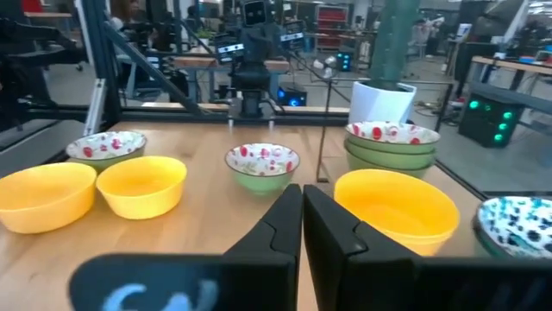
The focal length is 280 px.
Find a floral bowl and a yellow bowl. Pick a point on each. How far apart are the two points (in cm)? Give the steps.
Floral bowl: at (263, 163), depth ≈ 49.8 cm
Yellow bowl: at (141, 184), depth ≈ 45.3 cm
Gap across the image ≈ 20.1 cm
Depth gap = 49.8 - 45.3 = 4.5 cm
Straight-line distance = √(gap across the image² + depth gap²) = √(20.1² + 4.5²) = 20.6 cm
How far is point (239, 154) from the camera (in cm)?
49.1
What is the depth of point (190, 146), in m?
0.61
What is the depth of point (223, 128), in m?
0.73
